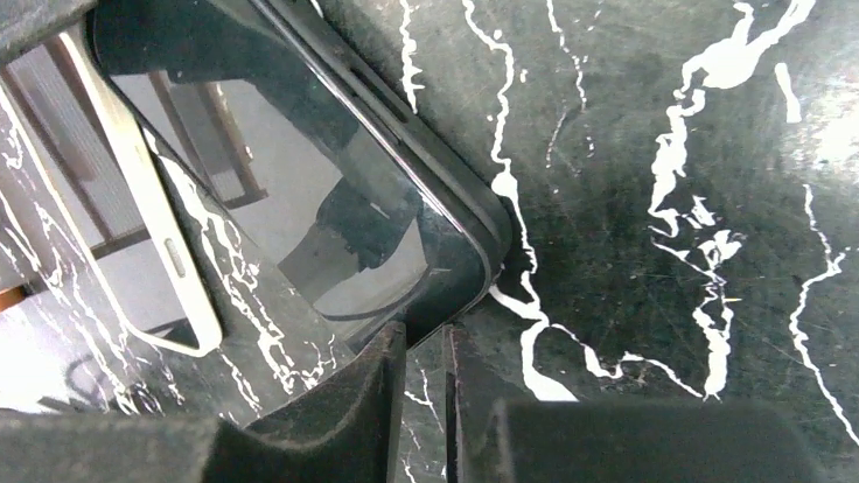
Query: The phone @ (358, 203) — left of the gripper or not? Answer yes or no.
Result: Yes.
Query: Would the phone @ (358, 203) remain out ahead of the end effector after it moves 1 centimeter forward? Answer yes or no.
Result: Yes.
